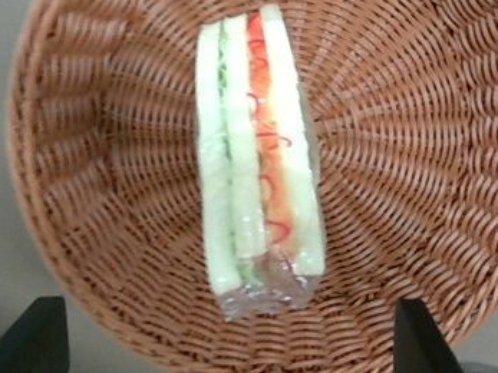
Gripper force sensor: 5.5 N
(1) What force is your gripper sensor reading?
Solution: 5.5 N
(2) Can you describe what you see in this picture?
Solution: A plastic-wrapped sandwich with white bread and green and orange-red fillings lies in a round brown woven basket, with two dark gripper fingers at the lower edges.
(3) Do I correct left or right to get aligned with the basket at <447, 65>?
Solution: right
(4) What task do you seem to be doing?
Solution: Picking or placing a sandwich
